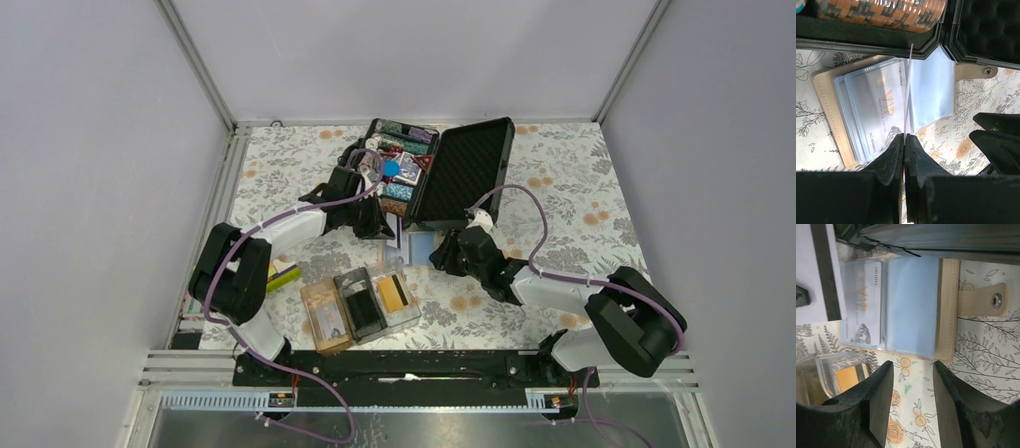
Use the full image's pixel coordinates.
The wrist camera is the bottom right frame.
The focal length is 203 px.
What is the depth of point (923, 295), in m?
0.18
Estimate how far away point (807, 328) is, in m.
0.31
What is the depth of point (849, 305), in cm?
22.9
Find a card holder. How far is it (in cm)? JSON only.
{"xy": [912, 308], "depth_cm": 18.8}
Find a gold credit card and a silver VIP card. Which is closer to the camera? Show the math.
Gold credit card: at (846, 378), depth ≈ 25.5 cm
Silver VIP card: at (860, 303), depth ≈ 22.0 cm
Depths: 22.0 < 25.5
Closer to the camera: silver VIP card
